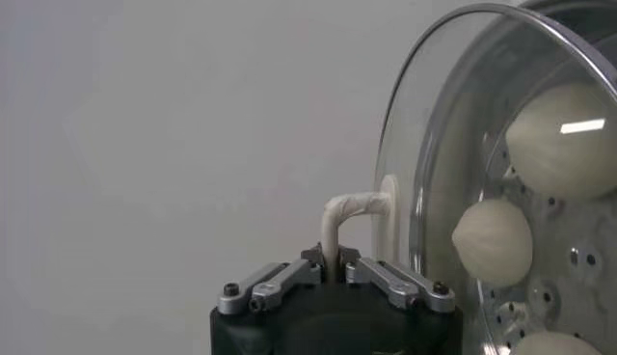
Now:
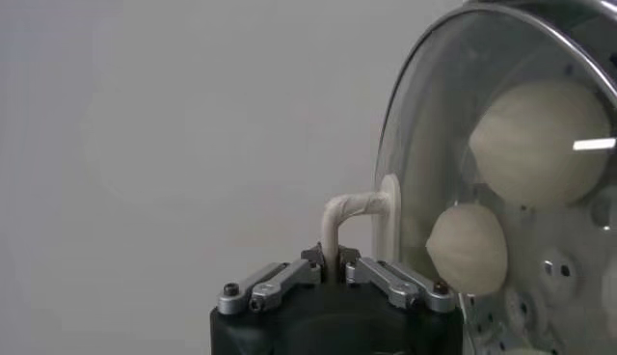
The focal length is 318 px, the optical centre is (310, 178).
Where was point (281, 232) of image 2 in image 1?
[303, 224]
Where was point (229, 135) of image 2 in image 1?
[260, 128]
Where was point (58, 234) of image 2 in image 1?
[92, 212]
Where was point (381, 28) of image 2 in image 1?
[410, 35]
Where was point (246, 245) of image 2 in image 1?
[268, 235]
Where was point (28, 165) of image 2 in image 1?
[70, 145]
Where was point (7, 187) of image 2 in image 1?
[49, 164]
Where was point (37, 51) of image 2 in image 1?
[88, 39]
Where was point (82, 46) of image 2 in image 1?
[129, 37]
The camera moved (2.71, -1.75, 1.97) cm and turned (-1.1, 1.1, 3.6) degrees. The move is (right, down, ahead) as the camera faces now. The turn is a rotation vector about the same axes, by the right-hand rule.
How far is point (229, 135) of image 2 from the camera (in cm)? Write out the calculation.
Same point in image 1: (260, 128)
Lens distortion: small
Without the rotation = (260, 128) rotated by (1.1, -1.1, -3.6) degrees = (250, 125)
Shift in x = 250 - 229 = 21 px
Pixels from centre = 250 - 310 = -60 px
Depth = (focal length * move right - pixels from centre * move ahead) / shift = (318 * 2.71 - (-60) * 1.97) / 21 = (861.78 - (-118.2)) / 21 = 979.98 / 21 = 46.7 cm
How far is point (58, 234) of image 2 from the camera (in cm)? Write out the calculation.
Same point in image 1: (92, 212)
Lens distortion: small
Without the rotation = (92, 212) rotated by (1.1, -1.1, -3.6) degrees = (86, 220)
Shift in x = 86 - 58 = 28 px
Pixels from centre = 86 - 310 = -224 px
Depth = (focal length * move right - pixels from centre * move ahead) / shift = (318 * 2.71 - (-224) * 1.97) / 28 = (861.78 - (-441.28)) / 28 = 1303.06 / 28 = 46.5 cm
